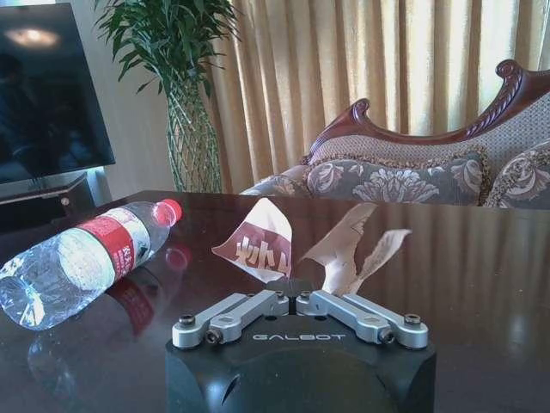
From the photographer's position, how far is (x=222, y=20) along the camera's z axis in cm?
209.4

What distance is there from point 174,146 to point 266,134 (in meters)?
0.772

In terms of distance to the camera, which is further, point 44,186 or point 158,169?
point 158,169

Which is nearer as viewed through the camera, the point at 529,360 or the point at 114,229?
the point at 529,360

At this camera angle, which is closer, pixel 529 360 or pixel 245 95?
pixel 529 360

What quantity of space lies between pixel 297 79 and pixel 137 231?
7.049 feet

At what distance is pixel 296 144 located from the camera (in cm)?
244.2

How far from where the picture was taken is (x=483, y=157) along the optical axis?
3.952 ft

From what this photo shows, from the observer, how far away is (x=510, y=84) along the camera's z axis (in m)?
1.265

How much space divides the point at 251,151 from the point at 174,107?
2.608ft

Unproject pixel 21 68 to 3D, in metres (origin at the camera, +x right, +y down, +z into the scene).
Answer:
(-1.412, -0.793, 1.889)

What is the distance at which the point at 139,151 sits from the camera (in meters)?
2.662

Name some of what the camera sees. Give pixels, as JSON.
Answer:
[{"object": "wrapper", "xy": [260, 249]}]

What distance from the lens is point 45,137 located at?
200.8cm

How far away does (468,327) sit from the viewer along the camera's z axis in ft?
0.672

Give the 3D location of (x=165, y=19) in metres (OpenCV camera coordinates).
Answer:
(-0.549, -0.980, 1.730)

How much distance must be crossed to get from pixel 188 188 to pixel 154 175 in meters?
0.817

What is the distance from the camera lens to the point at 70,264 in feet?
0.893
